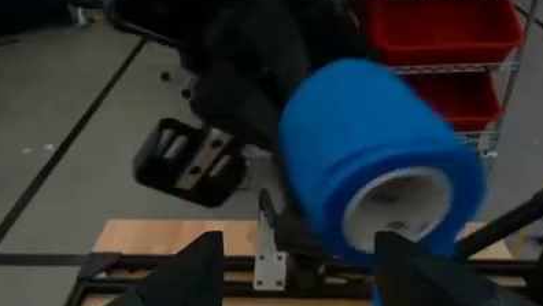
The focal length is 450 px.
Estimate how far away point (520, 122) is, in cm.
256.5
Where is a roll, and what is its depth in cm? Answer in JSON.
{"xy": [385, 173], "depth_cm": 11.2}
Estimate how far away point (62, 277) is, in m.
1.75
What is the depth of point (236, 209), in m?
2.05
